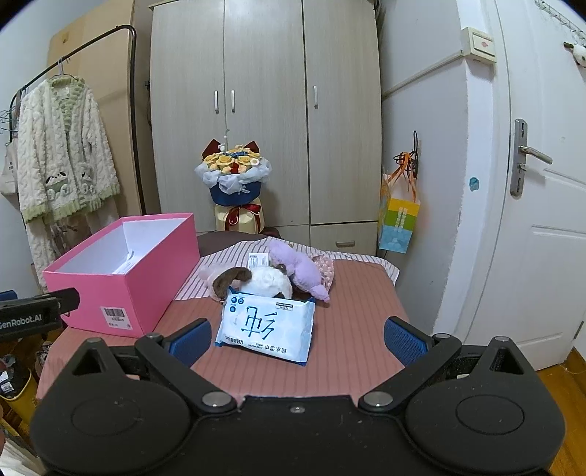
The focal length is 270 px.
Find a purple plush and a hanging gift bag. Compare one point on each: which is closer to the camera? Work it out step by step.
Purple plush: at (300, 271), depth ≈ 41.6 cm
Hanging gift bag: at (397, 227), depth ≈ 86.6 cm
Depths: 41.6 < 86.6
Answer: purple plush
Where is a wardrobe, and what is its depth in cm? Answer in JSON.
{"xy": [264, 110], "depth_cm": 104.1}
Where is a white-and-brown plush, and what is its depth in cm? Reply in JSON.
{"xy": [264, 280], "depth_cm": 36.8}
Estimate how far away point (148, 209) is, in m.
1.309
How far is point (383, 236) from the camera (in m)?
0.903
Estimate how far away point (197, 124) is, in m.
1.030
